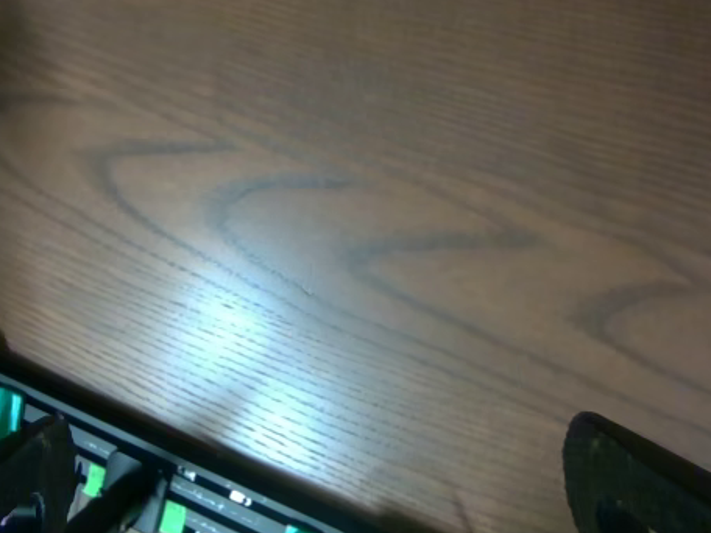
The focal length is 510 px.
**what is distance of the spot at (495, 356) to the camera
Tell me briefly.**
From the lens, the spot at (495, 356) is about 307 mm away.

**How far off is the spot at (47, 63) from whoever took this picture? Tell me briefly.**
From where the picture was taken, the spot at (47, 63) is about 337 mm away.

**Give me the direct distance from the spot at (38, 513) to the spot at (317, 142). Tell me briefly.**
The distance of the spot at (38, 513) from the spot at (317, 142) is about 262 mm.

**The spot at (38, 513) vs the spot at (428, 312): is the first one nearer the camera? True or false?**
True.

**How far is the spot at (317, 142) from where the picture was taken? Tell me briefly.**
In this image, the depth of the spot at (317, 142) is roughly 311 mm.

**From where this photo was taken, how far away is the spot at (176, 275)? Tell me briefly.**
The camera sees the spot at (176, 275) at a depth of 337 mm.

